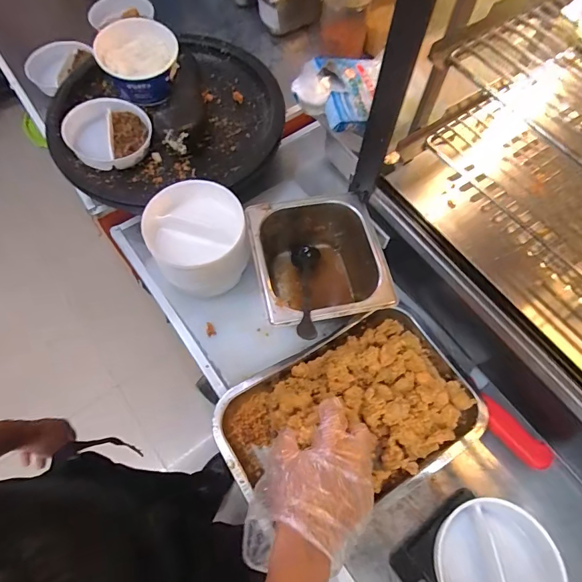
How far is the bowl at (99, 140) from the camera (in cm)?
62.2
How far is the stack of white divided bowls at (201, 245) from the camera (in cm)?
54.5
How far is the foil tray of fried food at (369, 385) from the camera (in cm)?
47.3
